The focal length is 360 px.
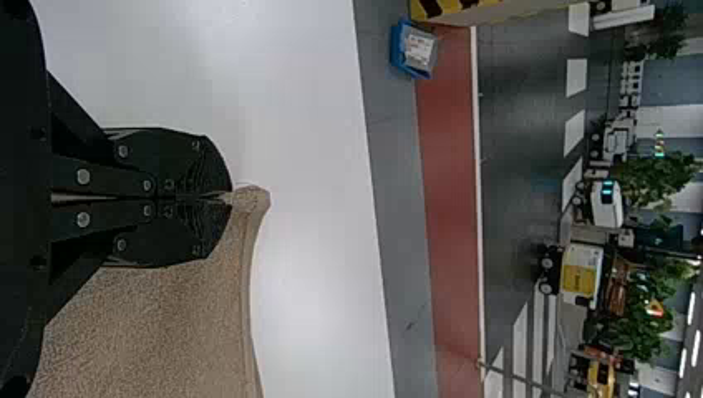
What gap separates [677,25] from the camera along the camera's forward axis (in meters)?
10.16

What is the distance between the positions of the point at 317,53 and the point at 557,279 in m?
5.41

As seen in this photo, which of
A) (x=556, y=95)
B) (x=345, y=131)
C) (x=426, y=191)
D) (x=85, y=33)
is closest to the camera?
(x=85, y=33)

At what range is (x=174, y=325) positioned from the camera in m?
0.23

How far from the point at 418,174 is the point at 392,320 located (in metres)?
0.87

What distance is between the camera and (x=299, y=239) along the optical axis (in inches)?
12.76

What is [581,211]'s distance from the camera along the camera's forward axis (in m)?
6.42

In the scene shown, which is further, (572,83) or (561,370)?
(561,370)

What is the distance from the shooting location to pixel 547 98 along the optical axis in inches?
179.87

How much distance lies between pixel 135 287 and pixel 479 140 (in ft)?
9.66

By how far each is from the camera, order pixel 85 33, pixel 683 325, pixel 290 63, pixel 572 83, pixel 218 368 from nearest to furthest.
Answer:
pixel 85 33
pixel 218 368
pixel 290 63
pixel 572 83
pixel 683 325

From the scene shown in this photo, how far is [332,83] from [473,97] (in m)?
2.63

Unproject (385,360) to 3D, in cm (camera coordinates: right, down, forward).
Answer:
(4.3, 20.6, 45.2)

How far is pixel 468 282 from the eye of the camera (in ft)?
9.56

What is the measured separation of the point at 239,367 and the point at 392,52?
177.0cm

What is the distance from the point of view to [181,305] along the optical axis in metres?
0.24

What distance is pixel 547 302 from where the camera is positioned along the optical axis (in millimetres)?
5445

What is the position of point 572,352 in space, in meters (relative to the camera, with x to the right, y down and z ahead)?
(4.390, 3.077, 7.058)

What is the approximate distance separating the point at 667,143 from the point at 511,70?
1022.9 centimetres

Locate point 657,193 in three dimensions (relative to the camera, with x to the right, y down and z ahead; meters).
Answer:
(6.159, -0.087, 7.158)

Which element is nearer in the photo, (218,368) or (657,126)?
(218,368)

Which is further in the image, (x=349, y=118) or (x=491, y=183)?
(x=491, y=183)

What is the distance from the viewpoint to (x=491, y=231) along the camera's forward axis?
323.9 centimetres
